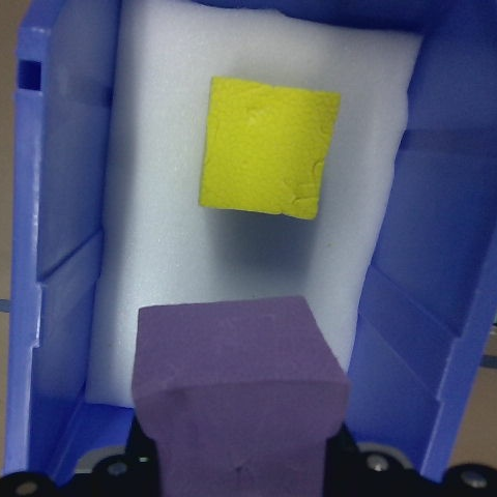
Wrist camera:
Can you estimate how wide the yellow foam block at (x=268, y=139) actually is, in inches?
2.2 inches
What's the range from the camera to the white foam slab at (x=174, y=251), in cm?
29.9 centimetres
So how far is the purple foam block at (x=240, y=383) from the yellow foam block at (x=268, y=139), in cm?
13.9 centimetres
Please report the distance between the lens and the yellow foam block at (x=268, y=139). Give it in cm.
22.2 centimetres
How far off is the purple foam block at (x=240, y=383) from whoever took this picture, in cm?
11.4 centimetres
